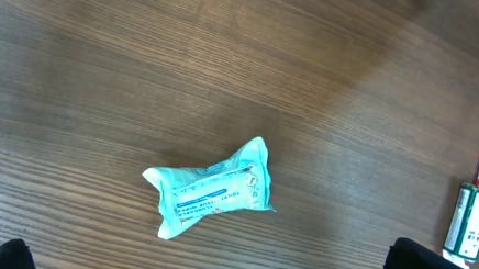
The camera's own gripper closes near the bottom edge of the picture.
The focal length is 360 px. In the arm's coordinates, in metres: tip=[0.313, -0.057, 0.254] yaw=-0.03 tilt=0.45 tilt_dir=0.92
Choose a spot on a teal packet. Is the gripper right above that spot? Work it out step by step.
Teal packet: at (224, 187)
Spot straight below the gripper: (138, 140)
Error right in the image ~ 0.076 m
Error up in the image ~ -0.040 m
Image right, in the arm's axes = (cos(yaw), sin(yaw)) = (cos(-0.03), sin(-0.03)) = (1.000, -0.030)
Image up, in the arm's axes = (-sin(yaw), cos(yaw)) = (0.030, 1.000)
Move = error right * image right + error up * image up = 0.076 * (1.000, -0.030) + (-0.040) * (0.030, 1.000) = (0.075, -0.042) m
Goal = tip + move = (0.313, -0.057) + (0.075, -0.042) = (0.388, -0.099) m
Length of the move = sqrt(0.075**2 + (-0.042)**2) = 0.086 m
Lined up (within 0.02 m)? 0.086 >= 0.02, so no
